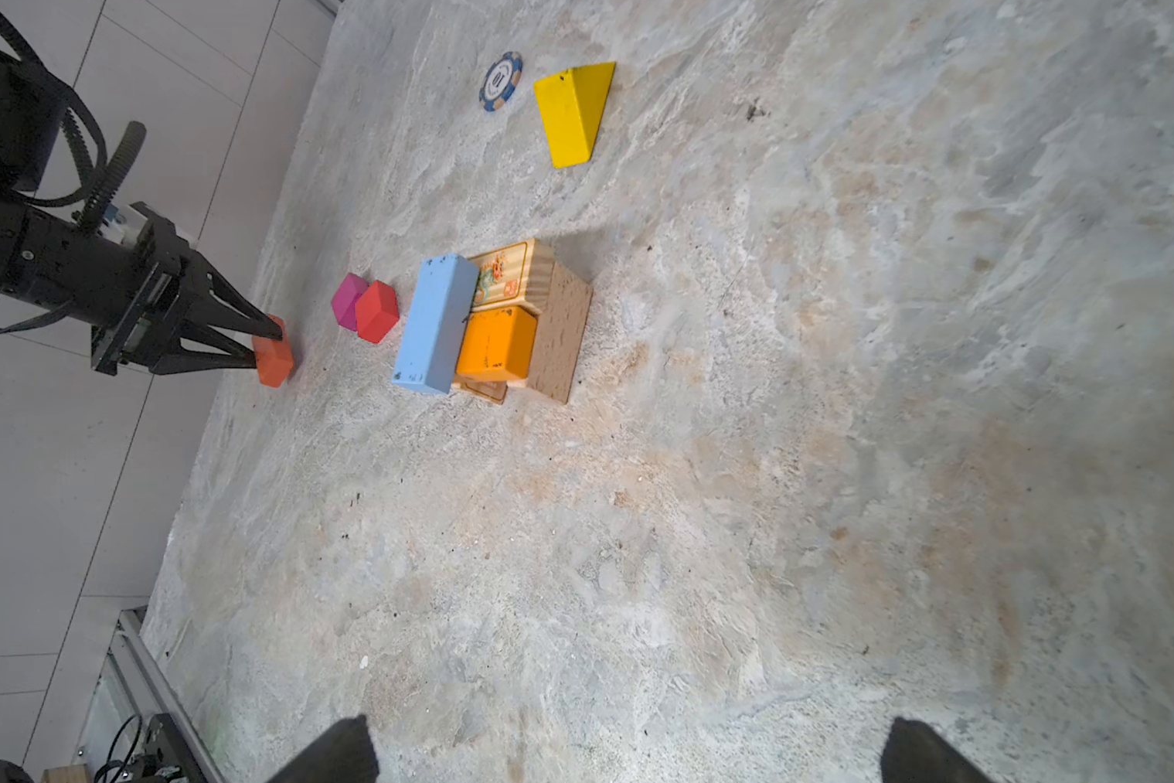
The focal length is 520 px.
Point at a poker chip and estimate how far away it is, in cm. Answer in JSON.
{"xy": [505, 71], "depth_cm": 36.4}
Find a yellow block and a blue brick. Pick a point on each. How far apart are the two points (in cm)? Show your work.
Yellow block: at (572, 93), depth ≈ 27.9 cm
Blue brick: at (448, 274), depth ≈ 24.3 cm
Gap across the image ≈ 11.5 cm
Depth gap = 27.9 - 24.3 = 3.6 cm
Straight-line distance = sqrt(gap across the image^2 + depth gap^2) = sqrt(11.5^2 + 3.6^2) = 12.1 cm
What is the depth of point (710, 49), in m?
0.26
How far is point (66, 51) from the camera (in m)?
0.50
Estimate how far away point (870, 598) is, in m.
0.17
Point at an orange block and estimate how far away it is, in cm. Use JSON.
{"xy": [273, 351], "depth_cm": 45.4}
